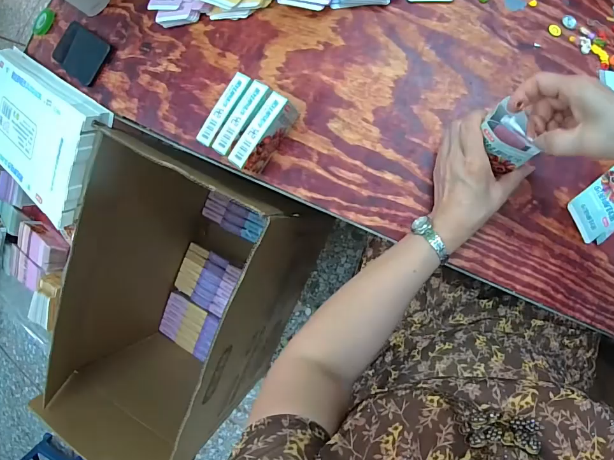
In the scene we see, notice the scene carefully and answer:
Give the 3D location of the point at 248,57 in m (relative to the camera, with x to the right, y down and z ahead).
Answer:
(-0.091, -0.234, 0.503)

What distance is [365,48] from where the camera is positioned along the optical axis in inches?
18.46

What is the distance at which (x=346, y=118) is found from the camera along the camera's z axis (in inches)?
18.65

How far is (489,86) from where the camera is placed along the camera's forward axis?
437 millimetres

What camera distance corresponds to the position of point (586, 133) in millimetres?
244

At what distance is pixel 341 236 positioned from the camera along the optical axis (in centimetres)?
111.2

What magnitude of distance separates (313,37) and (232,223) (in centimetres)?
66.5

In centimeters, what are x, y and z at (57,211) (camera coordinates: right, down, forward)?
(-42.0, -3.1, 55.2)

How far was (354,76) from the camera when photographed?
47.1cm

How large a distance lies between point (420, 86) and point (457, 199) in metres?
0.17

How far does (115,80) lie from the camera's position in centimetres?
55.4

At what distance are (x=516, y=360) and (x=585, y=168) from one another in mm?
269

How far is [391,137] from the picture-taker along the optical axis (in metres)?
0.46

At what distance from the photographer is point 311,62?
483 mm

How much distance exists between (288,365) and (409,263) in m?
0.15

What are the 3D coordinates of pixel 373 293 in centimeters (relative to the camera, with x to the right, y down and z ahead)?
(6.2, 6.0, 36.1)

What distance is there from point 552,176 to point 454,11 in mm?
263
